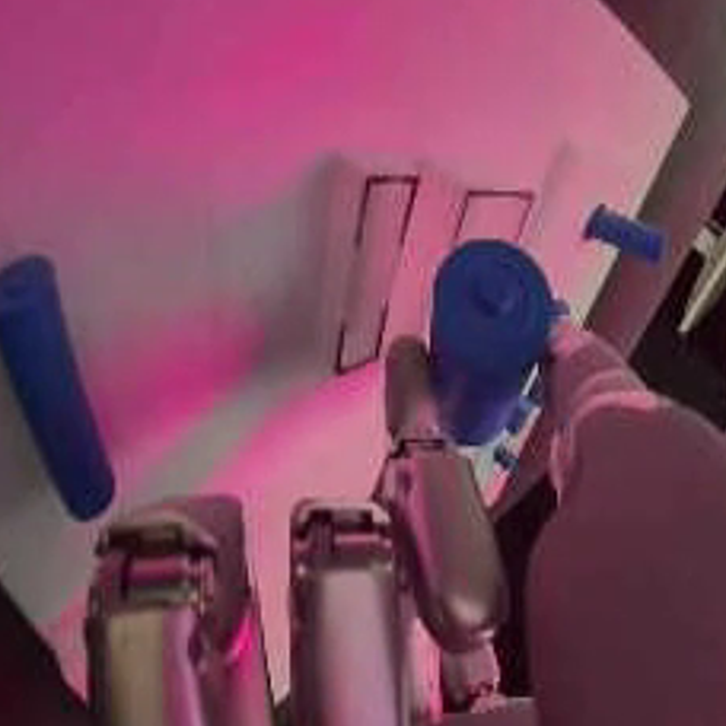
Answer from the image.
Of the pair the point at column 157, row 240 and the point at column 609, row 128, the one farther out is the point at column 609, row 128.
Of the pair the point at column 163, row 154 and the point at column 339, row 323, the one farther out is the point at column 339, row 323.
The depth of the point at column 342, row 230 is 0.126 metres.
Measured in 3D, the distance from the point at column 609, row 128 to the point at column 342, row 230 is 0.165 metres.
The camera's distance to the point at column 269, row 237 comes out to 0.119 metres.
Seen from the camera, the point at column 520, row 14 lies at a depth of 0.124 metres.
